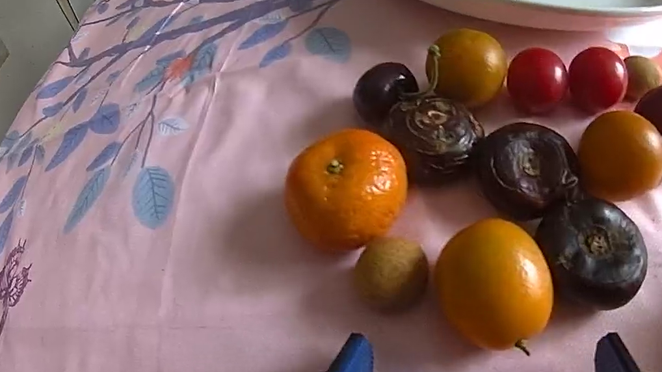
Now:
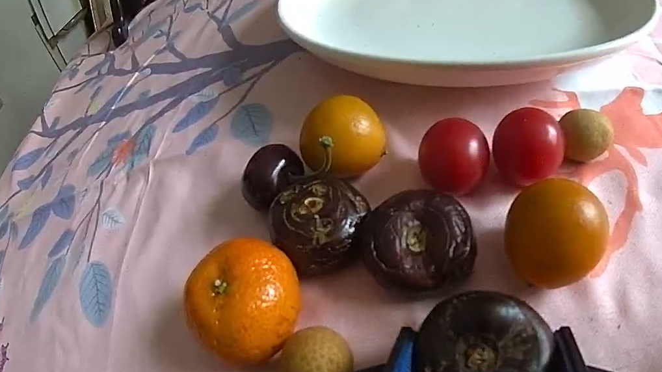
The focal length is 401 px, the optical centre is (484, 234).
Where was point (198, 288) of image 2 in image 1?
[312, 164]
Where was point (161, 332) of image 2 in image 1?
[239, 225]
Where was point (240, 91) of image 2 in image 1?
[311, 16]
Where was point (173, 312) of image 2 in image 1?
[254, 205]
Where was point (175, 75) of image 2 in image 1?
[231, 3]
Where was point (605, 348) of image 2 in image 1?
out of view
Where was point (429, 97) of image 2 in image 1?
[502, 34]
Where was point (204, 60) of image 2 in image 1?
out of view
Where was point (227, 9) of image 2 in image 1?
out of view
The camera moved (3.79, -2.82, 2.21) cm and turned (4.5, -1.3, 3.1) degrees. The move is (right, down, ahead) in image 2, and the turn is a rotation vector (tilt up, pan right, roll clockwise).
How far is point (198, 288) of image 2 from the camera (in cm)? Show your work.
Same point in image 1: (312, 164)
Lens distortion: too large to triangulate
Depth by eye ≈ 10.4 cm
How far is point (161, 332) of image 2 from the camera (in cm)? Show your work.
Same point in image 1: (239, 225)
Lens distortion: too large to triangulate
Depth by eye ≈ 12.4 cm
